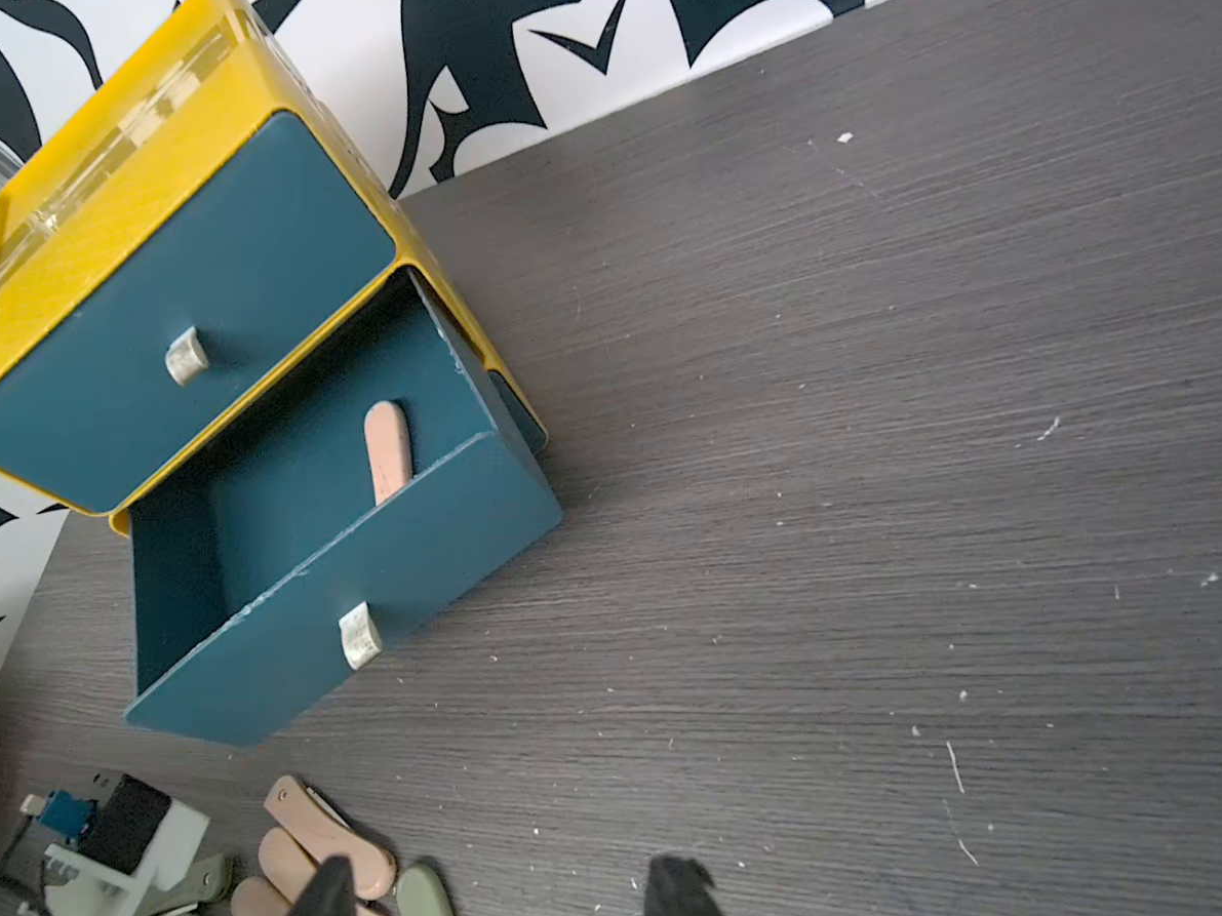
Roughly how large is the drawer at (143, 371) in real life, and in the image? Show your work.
Physical size ≈ 17.8 cm
Endpoints: (28, 483), (345, 177)
Apparent size = sqrt((345 - 28)^2 + (483 - 177)^2) = 441 px
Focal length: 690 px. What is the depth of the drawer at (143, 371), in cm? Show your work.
Distance from the camera = focal length * physical size / apparent size = 690 * 17.8 / 441 = 27.9 cm
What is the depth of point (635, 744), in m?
0.312
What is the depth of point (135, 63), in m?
0.358
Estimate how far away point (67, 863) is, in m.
0.273
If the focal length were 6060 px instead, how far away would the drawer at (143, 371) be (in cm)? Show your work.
Distance from the camera = focal length * physical size / apparent size = 6060 * 17.8 / 441 = 244.6 cm
